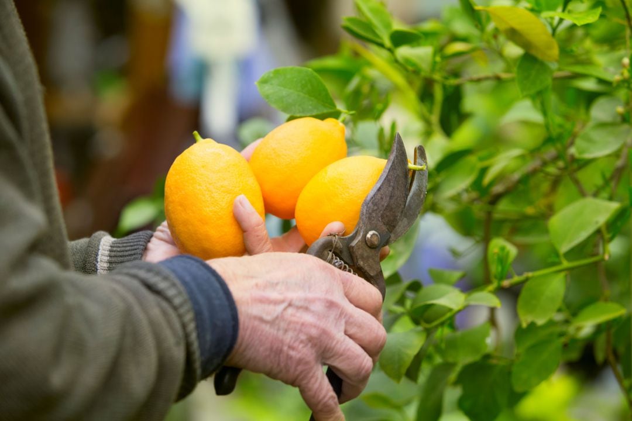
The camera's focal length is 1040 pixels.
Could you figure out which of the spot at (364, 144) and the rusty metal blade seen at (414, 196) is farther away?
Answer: spot at (364, 144)
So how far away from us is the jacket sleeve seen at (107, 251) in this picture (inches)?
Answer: 30.2
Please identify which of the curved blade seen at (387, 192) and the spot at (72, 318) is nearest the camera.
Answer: spot at (72, 318)
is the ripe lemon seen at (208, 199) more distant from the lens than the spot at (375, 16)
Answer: nope
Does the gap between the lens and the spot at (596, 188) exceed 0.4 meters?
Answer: yep
